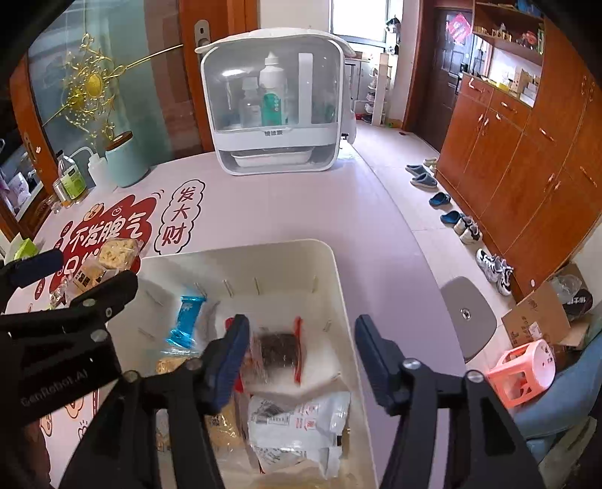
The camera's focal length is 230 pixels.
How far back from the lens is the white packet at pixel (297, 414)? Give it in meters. 0.155 m
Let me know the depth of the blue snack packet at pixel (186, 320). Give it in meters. 0.238 m
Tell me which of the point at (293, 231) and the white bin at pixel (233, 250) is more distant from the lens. the point at (293, 231)
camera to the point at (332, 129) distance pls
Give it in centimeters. 37.1 cm
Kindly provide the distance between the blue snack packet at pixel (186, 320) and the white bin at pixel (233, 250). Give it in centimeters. 10.4 cm
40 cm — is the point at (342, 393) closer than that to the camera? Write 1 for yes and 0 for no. 1
